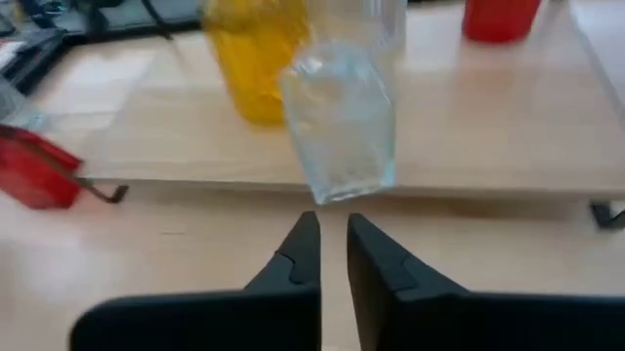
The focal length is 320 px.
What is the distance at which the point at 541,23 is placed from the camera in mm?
261

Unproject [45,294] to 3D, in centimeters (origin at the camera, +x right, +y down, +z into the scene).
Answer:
(-22.9, 10.3, 26.8)

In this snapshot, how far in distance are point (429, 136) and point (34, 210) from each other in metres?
0.396

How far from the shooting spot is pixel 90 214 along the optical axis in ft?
1.016

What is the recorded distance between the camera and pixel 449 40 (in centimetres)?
27.7

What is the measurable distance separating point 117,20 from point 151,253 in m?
0.451

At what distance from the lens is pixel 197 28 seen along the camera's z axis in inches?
18.33

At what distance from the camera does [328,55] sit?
0.161 meters

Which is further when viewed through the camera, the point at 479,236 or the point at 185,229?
the point at 185,229

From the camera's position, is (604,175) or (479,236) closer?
(604,175)

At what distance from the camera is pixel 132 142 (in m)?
0.280

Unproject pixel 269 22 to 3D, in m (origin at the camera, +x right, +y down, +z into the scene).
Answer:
(-0.028, -0.097, 0.201)

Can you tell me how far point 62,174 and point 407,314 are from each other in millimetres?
354

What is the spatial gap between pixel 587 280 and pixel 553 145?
0.085 metres

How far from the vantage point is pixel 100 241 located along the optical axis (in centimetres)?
28.9

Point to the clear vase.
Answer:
[340,123]

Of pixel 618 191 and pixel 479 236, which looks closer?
pixel 618 191

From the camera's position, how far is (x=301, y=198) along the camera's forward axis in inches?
10.51
